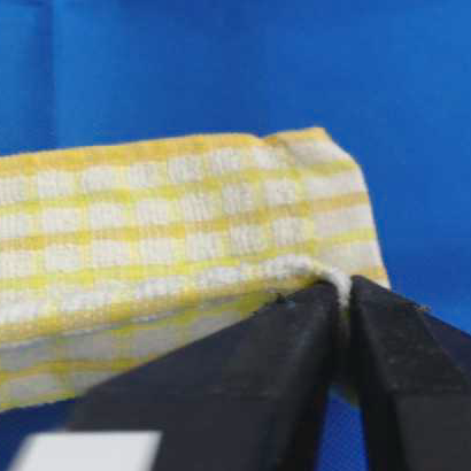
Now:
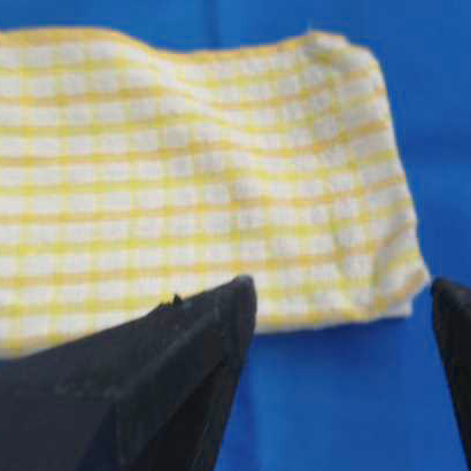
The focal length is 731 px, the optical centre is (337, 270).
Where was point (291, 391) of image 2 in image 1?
out of view
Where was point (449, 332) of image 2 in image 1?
on the gripper
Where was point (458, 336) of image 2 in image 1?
on the gripper
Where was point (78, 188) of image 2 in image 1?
out of view
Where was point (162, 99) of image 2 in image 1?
out of view
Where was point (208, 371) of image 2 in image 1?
on the gripper
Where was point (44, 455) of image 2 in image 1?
on the gripper
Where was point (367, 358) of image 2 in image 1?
out of view
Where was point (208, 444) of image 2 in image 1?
on the gripper
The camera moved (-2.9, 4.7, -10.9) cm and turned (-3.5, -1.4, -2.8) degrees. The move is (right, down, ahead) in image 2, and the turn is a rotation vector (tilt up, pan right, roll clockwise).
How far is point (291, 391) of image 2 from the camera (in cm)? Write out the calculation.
Match in image 1: out of view, so can't triangulate
Estimated depth ≈ 28.8 cm
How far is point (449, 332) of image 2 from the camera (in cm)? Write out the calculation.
Match in image 1: it moves with the camera, so can't triangulate
Estimated depth ≈ 14.6 cm
